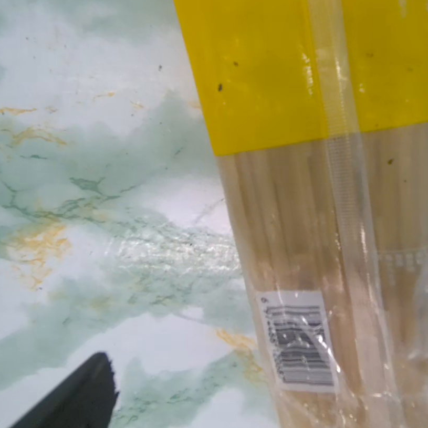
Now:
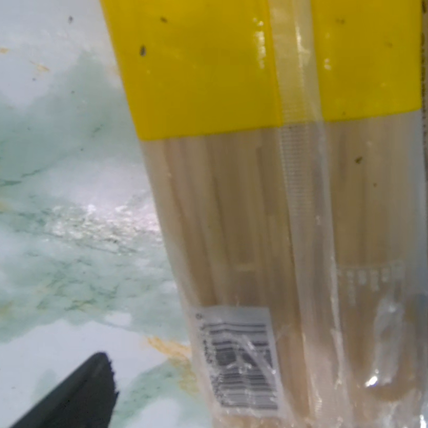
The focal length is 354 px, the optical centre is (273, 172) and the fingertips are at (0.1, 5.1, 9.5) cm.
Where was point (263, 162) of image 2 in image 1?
[313, 168]
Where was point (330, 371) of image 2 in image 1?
[377, 347]
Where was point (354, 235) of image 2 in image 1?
[390, 225]
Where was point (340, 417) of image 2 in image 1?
[388, 391]
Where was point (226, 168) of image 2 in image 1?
[283, 175]
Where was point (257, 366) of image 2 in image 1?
[313, 344]
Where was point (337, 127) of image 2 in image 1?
[371, 136]
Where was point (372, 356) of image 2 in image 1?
[413, 331]
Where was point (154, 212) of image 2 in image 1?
[226, 215]
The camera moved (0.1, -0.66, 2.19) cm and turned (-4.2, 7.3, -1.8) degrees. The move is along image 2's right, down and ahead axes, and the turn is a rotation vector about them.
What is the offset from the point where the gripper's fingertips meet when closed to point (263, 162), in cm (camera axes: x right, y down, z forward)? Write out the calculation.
Same point in image 1: (313, 168)
Lens distortion: small
With the camera's turn undone = (313, 168) rotated by (4.2, -7.3, 1.8) degrees = (268, 143)
Parallax in y = 143 − 162 = -19 px
Pixels from centre = 143 − 172 = -29 px
Depth = (focal length × move down − pixels from centre × move ahead) ÷ parallax = (354 × (-0.66) − (-29) × 2.19) ÷ (-19) = (-233.64 − (-63.51)) ÷ (-19) = -170.13 ÷ (-19) = 9.0 cm
Right of the camera = (x − centre x) × depth ÷ focal length = (263 − 273) × 9.0 ÷ 354 = -0.3 cm
Down from the camera = (y − centre y) × depth ÷ focal length = (162 − 172) × 9.0 ÷ 354 = -0.3 cm
Offset = (right, down, depth) − fingertips = (-0.3, -0.3, 9.0) − (0.1, 5.1, 9.5) = (-0.4, -5.4, -0.5) cm
Between the fingers? no
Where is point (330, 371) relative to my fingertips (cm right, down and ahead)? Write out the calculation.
Same point in image 1: (377, 347)
Lens distortion: small
With the camera's turn undone = (377, 347) rotated by (4.2, -7.3, 1.8) degrees = (322, 314)
Parallax in y = 314 − 371 = -57 px
Pixels from centre = 314 − 172 = 142 px
Depth = (focal length × move down − pixels from centre × move ahead) ÷ parallax = (354 × (-0.66) − 142 × 2.19) ÷ (-57) = (-233.64 − 310.98) ÷ (-57) = -544.62 ÷ (-57) = 9.6 cm
Right of the camera ≈ 1.5 cm
Down from the camera ≈ 5.0 cm
Offset = (right, down, depth) − fingertips = (1.5, 5.0, 9.6) − (0.1, 5.1, 9.5) = (1.4, -0.1, 0.1) cm
Between the fingers? yes
